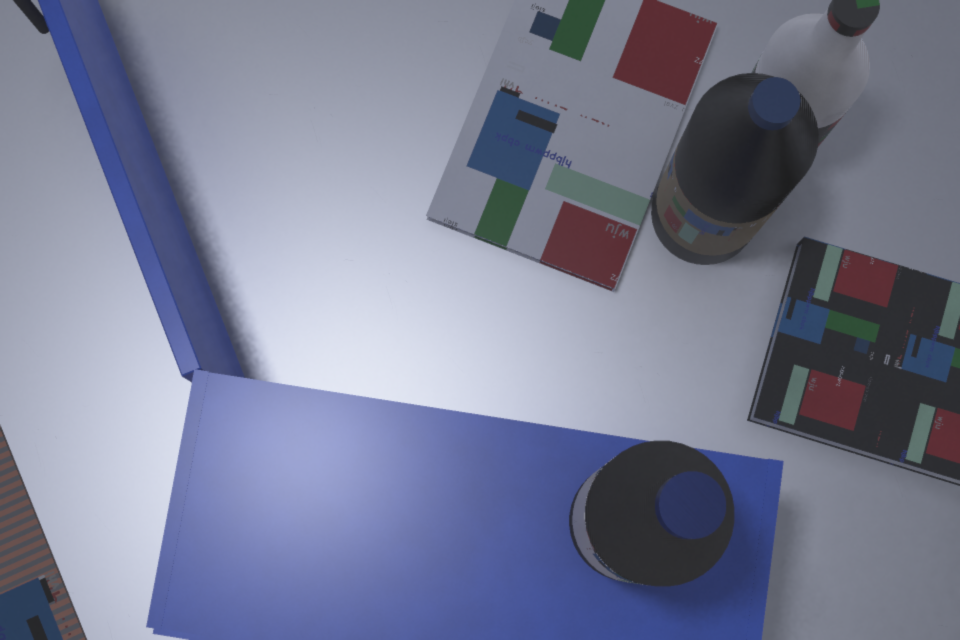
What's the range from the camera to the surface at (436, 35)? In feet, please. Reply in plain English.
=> Approximately 4.2 feet.
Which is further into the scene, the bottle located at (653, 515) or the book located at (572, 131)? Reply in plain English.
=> The book is farther.
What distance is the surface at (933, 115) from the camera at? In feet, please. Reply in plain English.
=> About 4.1 feet from the camera.
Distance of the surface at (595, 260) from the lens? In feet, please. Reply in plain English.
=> Around 4.0 feet.
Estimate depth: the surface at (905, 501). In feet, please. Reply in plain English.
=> The camera is 4.0 feet from the surface at (905, 501).
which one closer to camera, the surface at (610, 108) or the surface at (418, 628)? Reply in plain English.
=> the surface at (418, 628)
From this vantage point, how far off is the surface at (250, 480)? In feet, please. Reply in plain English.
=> Depth: 3.2 feet.
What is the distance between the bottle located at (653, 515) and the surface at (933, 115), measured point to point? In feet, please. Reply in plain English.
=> roughly 2.3 feet
